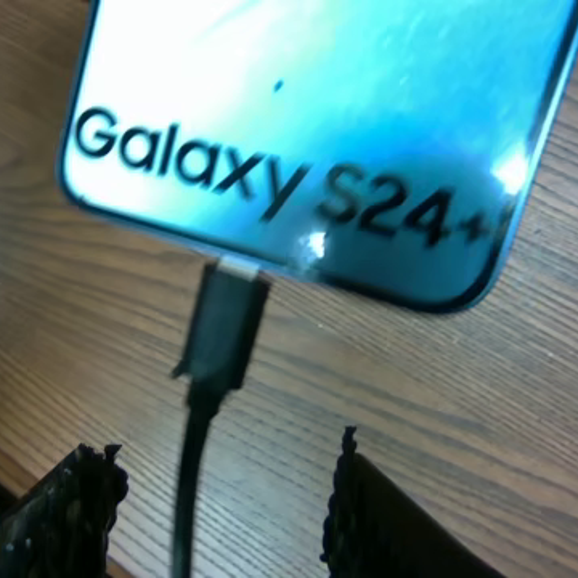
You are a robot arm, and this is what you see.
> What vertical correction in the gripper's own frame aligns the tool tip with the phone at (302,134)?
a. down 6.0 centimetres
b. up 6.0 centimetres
b
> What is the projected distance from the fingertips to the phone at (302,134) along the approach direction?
0.7 centimetres
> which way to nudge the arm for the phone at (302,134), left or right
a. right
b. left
a
